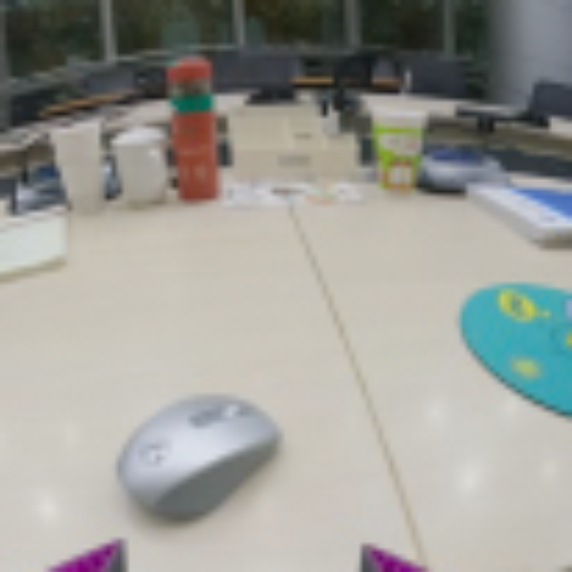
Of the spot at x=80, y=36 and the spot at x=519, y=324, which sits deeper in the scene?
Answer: spot at x=80, y=36
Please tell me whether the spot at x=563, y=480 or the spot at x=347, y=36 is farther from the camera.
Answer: spot at x=347, y=36
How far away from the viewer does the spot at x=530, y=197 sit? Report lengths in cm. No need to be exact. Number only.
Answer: 74
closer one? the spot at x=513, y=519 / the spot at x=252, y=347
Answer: spot at x=513, y=519
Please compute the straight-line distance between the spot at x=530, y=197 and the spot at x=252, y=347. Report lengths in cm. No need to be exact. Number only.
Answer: 60
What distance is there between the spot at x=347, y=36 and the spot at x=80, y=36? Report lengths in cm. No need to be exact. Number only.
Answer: 295
